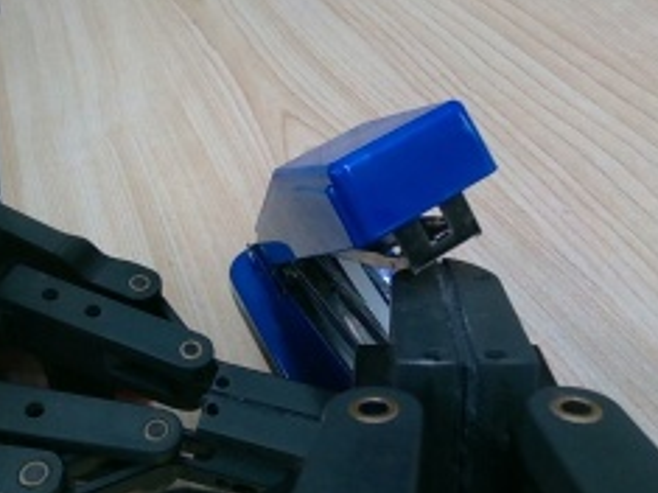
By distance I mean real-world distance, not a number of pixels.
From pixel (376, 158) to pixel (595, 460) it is 2.1in.
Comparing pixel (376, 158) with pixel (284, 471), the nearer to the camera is pixel (376, 158).
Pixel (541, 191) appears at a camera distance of 8.6in.
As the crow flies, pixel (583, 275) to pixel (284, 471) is 4.6in.
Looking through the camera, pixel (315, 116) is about 10.8in away.
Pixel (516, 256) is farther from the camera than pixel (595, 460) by 5.6in.
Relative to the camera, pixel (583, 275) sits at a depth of 7.4in.
